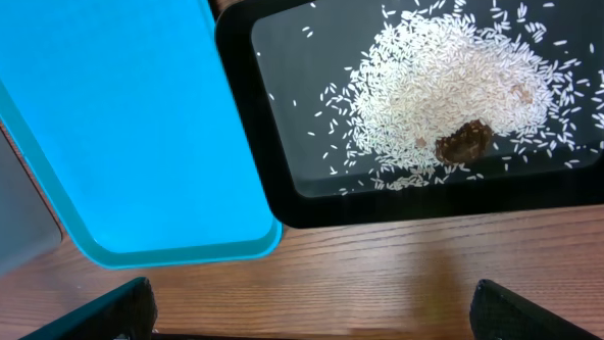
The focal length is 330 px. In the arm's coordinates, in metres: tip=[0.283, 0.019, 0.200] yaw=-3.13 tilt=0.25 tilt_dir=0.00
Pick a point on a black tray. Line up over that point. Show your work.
Black tray: at (537, 187)
Going straight down, the gripper lands at: (373, 119)
Gap right in the picture: about 0.131 m
Gap up in the picture: about -0.044 m
Picture right, in the arm's axes = (cos(yaw), sin(yaw)) = (cos(-3.13), sin(-3.13)) = (-1.000, -0.012)
Picture up, in the arm's axes = (-sin(yaw), cos(yaw)) = (0.012, -1.000)
Move = gap right * picture right + gap up * picture up = 0.131 * (-1.000, -0.012) + (-0.044) * (0.012, -1.000) = (-0.132, 0.042) m
New position = tip + move = (0.283, 0.019) + (-0.132, 0.042) = (0.151, 0.061) m
Distance to move = sqrt((-0.132)^2 + 0.042^2) = 0.139 m
Lined up before the move (within 0.02 m)? 0.139 >= 0.02, so no
